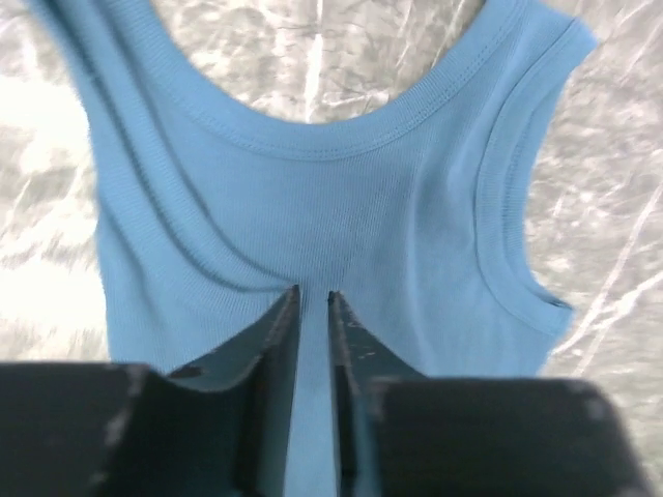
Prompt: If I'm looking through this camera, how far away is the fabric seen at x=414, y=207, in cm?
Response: approx. 23.8 cm

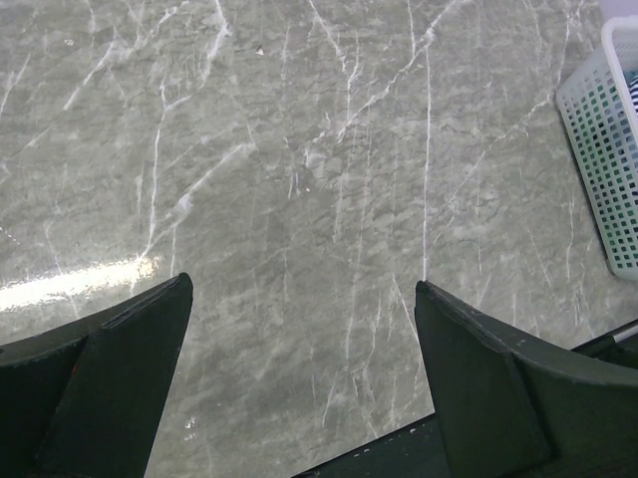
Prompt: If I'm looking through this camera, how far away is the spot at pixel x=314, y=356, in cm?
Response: approx. 37.0 cm

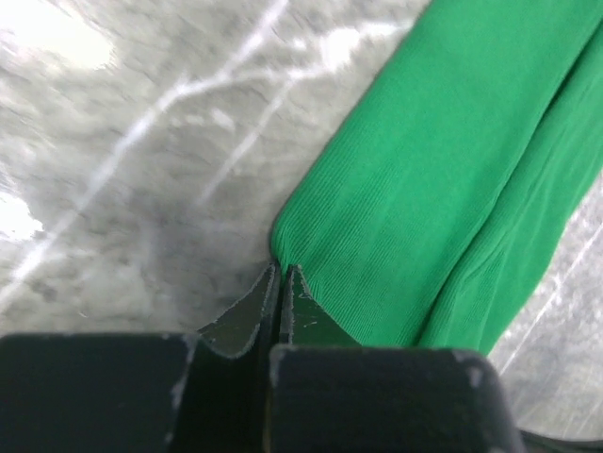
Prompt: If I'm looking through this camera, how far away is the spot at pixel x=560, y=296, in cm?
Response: approx. 28.8 cm

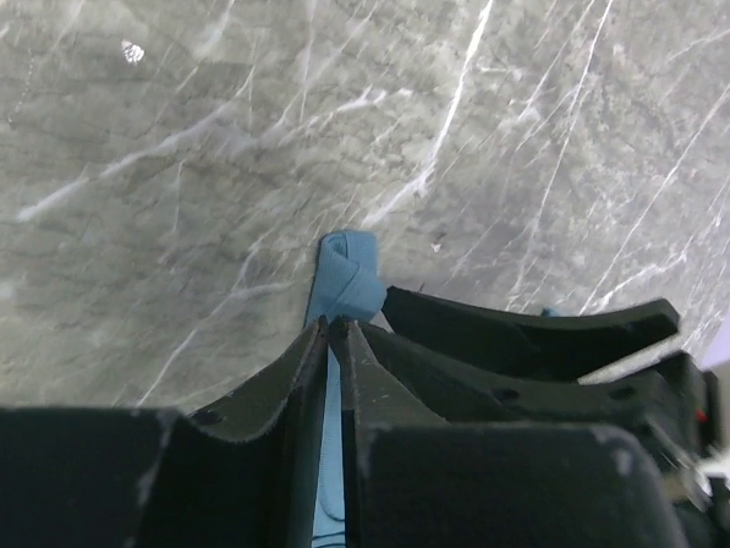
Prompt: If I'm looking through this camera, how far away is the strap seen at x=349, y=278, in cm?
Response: approx. 22.3 cm

